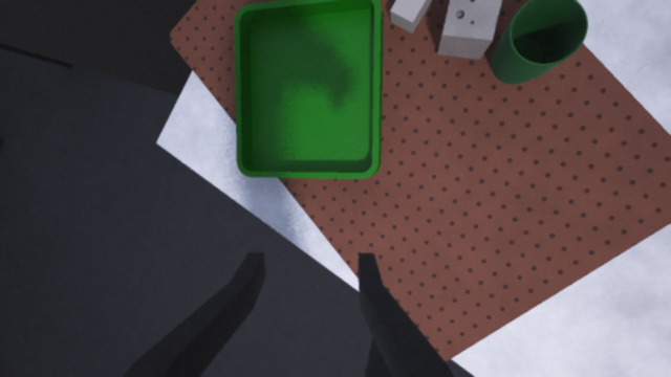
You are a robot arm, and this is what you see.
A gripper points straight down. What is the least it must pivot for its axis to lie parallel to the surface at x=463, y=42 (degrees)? 1°
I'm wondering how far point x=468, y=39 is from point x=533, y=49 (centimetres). 9.4 centimetres
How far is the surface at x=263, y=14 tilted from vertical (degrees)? 2°
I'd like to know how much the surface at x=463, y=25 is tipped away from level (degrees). 1°
